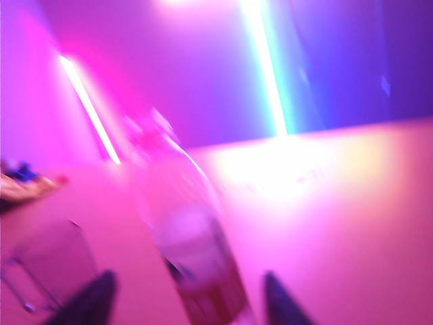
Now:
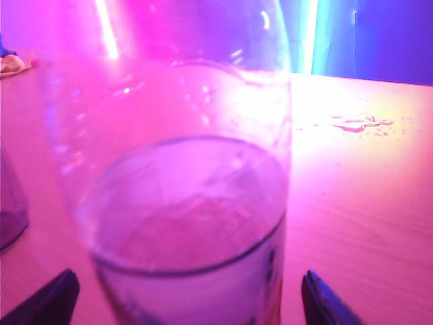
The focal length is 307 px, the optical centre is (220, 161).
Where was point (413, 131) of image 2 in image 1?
[336, 170]
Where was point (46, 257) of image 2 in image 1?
[120, 302]
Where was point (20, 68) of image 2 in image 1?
[54, 188]
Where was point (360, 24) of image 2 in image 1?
[313, 83]
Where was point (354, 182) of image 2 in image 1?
[298, 212]
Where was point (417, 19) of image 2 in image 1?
[357, 68]
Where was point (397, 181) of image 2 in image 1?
[323, 206]
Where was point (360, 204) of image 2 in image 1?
[300, 225]
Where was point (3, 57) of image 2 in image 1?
[36, 183]
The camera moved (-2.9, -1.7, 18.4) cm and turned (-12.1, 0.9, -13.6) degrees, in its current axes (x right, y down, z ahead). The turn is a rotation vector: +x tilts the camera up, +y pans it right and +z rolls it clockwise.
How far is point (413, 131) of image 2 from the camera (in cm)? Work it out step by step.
In image 1: (336, 170)
Lens distortion: small
With the camera's turn undone = (336, 170) rotated by (12.1, -0.9, 13.6) degrees = (334, 132)
Shift in x = 334 - 413 = -79 px
Pixels from centre = 334 - 220 = 114 px
Depth = (focal length * move right - pixels from centre * move ahead) / shift = (307 * (-2.9) - 114 * 18.4) / (-79) = (-890.3 - 2097.6) / (-79) = -2987.9 / (-79) = 37.8 cm
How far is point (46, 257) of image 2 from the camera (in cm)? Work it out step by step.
In image 1: (120, 302)
Lens distortion: small
With the camera's turn undone = (120, 302) rotated by (12.1, -0.9, 13.6) degrees = (100, 205)
Shift in x = 100 - 46 = 54 px
Pixels from centre = 100 - 220 = -120 px
Depth = (focal length * move right - pixels from centre * move ahead) / shift = (307 * (-2.9) - (-120) * 18.4) / 54 = (-890.3 - (-2208)) / 54 = 1317.7 / 54 = 24.4 cm
